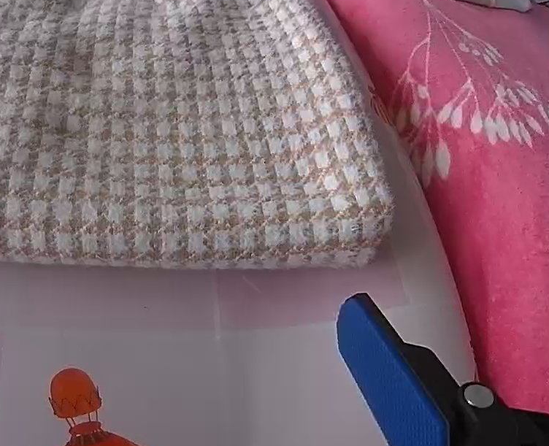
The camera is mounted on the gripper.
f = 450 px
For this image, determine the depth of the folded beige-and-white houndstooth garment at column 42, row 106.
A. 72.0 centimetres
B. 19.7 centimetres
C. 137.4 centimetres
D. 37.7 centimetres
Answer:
B.
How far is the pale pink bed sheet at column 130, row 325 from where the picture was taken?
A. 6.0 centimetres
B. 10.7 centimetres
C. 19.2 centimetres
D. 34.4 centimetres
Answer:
C.
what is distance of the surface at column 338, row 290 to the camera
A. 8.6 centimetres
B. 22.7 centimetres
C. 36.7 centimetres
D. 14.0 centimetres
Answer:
B.
